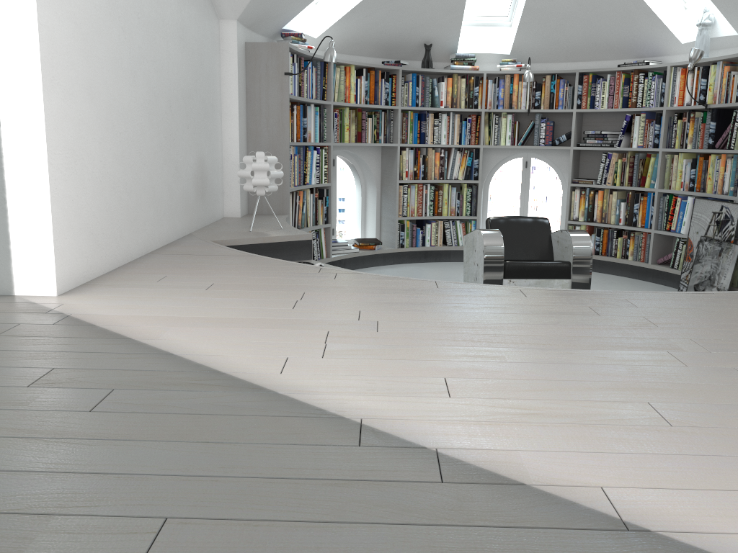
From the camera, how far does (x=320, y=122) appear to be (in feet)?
19.6

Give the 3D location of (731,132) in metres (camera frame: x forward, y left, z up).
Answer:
(5.29, -3.00, 1.03)

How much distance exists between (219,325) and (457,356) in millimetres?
789

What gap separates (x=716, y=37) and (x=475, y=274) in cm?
314

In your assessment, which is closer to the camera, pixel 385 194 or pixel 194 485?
pixel 194 485

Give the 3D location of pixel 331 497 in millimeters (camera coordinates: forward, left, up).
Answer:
(1095, 65, -412)

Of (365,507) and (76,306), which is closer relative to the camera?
(365,507)

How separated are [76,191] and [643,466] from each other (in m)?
2.28

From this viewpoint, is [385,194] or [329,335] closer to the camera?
[329,335]

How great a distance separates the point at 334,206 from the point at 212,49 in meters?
6.63

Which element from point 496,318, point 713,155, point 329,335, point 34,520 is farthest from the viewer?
point 713,155

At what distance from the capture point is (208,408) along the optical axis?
1.45m

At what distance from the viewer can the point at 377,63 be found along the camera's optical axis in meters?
6.75

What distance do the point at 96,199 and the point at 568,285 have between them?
3.36m

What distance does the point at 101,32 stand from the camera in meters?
2.78

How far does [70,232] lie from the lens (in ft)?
8.32

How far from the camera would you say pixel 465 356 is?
6.00 feet

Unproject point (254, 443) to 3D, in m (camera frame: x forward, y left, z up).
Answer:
(1.29, 0.23, -0.38)

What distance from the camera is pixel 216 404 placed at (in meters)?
1.47

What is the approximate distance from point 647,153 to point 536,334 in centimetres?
480

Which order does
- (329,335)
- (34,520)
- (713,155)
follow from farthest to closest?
1. (713,155)
2. (329,335)
3. (34,520)

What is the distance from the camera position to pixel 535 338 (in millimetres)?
2009

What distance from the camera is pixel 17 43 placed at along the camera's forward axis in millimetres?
2278
